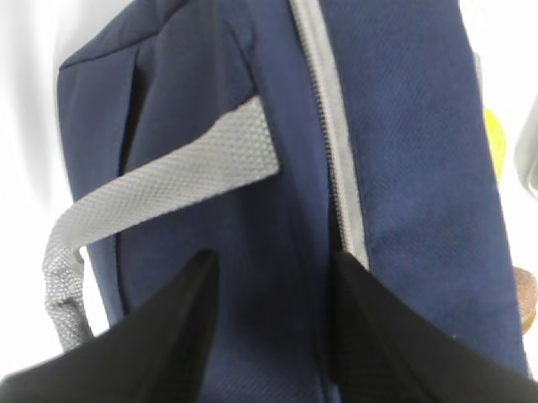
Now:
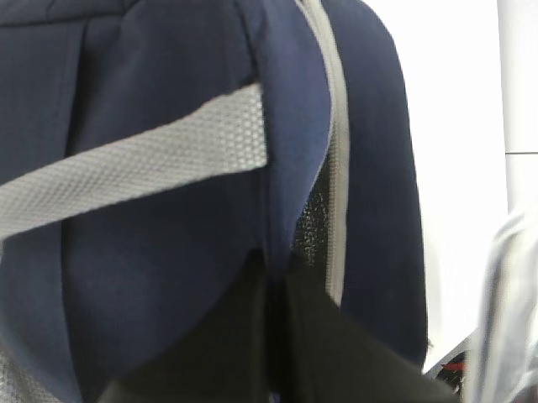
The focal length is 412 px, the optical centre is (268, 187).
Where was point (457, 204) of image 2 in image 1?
out of view
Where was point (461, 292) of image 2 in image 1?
out of view
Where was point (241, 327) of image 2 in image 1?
on the gripper
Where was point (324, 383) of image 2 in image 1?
on the gripper
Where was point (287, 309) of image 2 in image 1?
on the gripper
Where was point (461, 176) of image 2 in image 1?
out of view
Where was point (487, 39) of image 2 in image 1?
out of view
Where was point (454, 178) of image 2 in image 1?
out of view
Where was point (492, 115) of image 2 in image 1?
out of view
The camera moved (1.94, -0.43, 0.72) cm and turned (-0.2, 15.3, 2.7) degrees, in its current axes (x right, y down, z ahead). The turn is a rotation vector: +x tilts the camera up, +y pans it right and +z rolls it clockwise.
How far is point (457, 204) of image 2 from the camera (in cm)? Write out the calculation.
Match in image 1: out of view, so can't triangulate
Depth by eye ~ 62.3 cm
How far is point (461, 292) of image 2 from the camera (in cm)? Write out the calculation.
Match in image 1: out of view, so can't triangulate
Depth by eye ~ 63.7 cm
